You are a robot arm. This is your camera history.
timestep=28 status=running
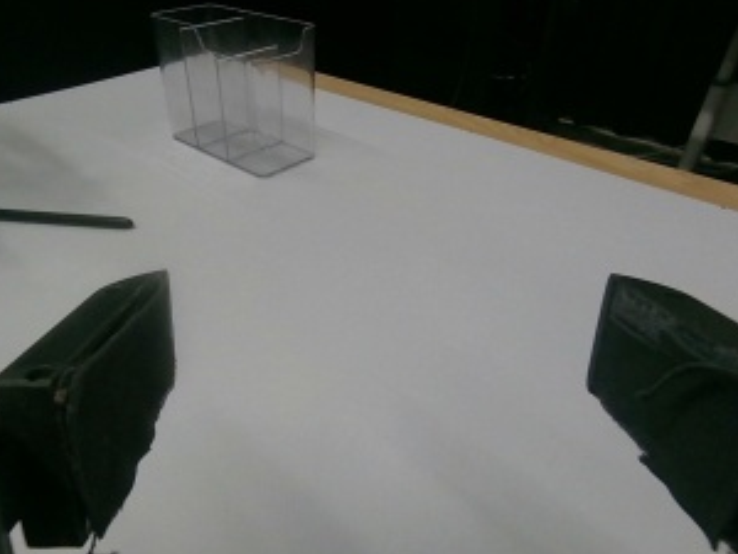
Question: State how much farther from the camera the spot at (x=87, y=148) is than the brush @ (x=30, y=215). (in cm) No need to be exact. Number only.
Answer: 10

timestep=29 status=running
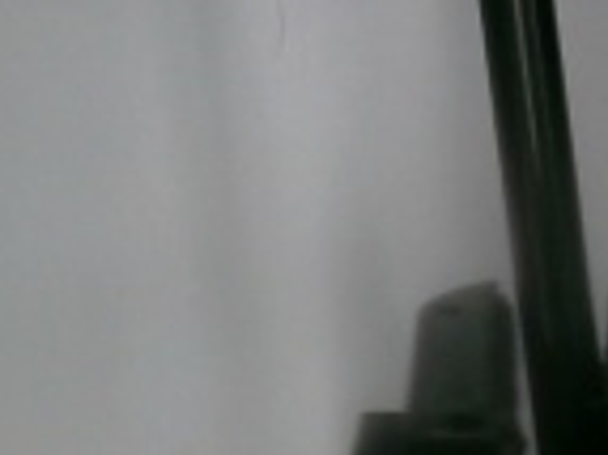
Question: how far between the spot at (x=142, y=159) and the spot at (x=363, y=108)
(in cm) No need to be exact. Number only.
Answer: 4

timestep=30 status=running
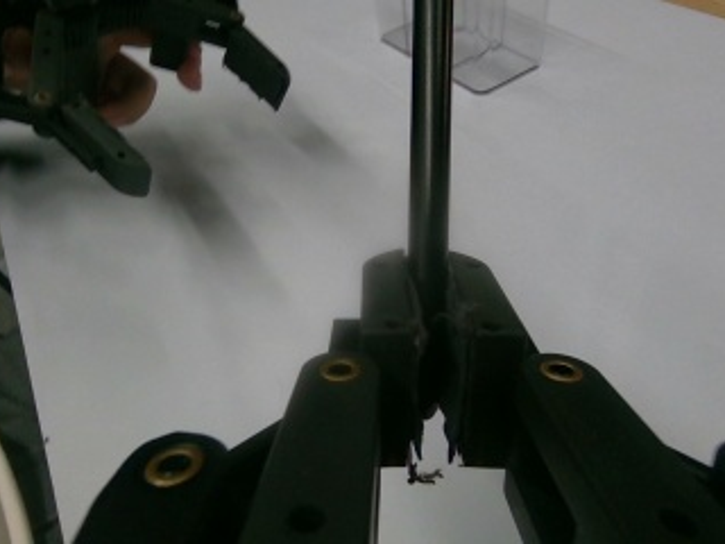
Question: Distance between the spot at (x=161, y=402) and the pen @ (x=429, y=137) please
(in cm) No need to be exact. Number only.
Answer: 18

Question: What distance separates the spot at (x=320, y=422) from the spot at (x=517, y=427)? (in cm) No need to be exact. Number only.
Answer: 3

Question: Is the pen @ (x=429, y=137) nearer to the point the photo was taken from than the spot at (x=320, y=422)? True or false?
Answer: False.

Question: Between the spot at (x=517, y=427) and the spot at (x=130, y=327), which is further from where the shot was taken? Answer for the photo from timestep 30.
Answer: spot at (x=130, y=327)

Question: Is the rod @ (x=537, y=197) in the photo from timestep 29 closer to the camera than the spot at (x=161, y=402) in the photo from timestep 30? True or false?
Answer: True.

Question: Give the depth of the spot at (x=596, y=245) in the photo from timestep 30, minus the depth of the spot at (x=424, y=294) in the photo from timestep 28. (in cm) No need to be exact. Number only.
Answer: -6

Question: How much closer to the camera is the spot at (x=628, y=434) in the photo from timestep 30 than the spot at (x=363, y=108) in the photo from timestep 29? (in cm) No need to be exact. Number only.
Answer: 10

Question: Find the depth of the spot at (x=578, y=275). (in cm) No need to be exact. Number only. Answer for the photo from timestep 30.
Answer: 23

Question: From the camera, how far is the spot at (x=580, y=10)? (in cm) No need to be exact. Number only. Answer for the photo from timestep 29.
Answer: 16

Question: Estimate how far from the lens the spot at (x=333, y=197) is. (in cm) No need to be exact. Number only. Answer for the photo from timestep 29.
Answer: 15

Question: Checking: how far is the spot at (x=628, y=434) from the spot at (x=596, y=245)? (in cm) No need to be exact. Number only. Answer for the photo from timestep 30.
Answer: 20

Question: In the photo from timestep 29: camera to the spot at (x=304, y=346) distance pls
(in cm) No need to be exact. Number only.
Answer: 14

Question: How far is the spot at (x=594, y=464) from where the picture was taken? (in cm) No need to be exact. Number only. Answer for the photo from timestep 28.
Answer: 21

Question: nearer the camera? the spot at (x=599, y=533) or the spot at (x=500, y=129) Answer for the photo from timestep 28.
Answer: spot at (x=599, y=533)

